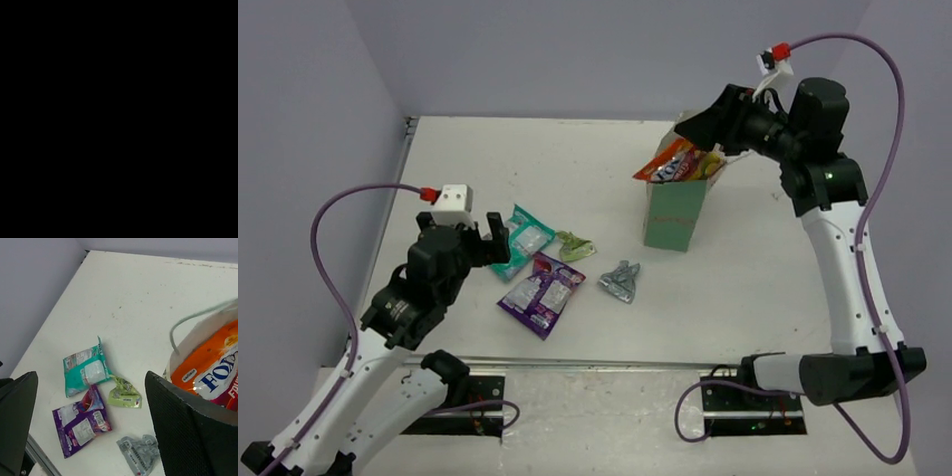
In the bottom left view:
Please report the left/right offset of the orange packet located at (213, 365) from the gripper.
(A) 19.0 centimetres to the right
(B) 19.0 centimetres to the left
A

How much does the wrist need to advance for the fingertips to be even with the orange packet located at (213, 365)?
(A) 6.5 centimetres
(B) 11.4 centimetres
B

